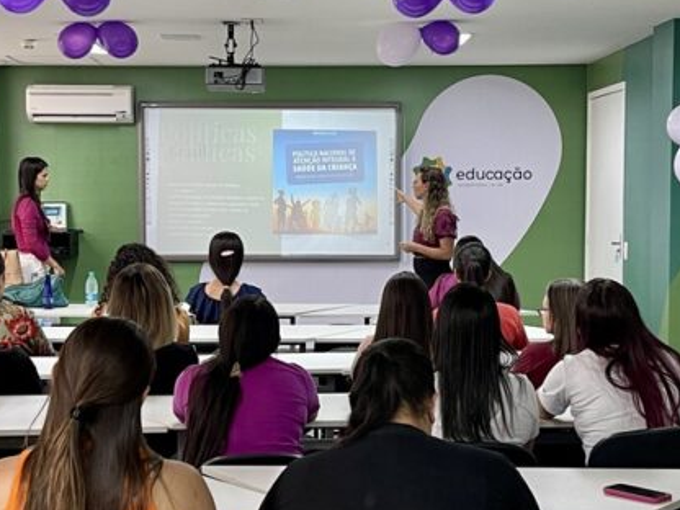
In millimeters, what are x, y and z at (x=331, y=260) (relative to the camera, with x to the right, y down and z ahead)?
(-81, 51, 9643)

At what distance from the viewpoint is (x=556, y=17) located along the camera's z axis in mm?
6822

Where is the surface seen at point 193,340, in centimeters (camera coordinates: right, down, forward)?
(-72, 42, 533)

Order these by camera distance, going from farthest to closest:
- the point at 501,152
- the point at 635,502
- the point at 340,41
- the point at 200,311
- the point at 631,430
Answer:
1. the point at 501,152
2. the point at 340,41
3. the point at 200,311
4. the point at 631,430
5. the point at 635,502

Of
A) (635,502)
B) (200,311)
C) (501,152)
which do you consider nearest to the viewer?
(635,502)

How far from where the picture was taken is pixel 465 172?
9.58 meters

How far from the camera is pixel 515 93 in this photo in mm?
9542

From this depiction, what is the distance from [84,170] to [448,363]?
694 cm

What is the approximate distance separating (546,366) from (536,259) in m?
5.64

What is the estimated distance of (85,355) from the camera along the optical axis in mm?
1955

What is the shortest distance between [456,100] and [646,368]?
254 inches

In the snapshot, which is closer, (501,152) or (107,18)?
(107,18)

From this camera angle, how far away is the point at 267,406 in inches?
127

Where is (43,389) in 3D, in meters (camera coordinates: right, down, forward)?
(-1.24, 0.56, 4.49)

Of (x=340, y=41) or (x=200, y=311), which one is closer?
(x=200, y=311)

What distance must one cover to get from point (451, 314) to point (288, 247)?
21.2ft

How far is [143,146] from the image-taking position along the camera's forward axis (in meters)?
9.48

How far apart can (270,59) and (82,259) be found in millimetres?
2460

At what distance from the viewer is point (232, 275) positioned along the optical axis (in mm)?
5625

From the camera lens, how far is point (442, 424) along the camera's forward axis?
3.23 meters

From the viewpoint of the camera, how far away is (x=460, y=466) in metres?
1.92

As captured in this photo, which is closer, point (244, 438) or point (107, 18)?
point (244, 438)

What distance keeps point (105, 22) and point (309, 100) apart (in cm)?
299
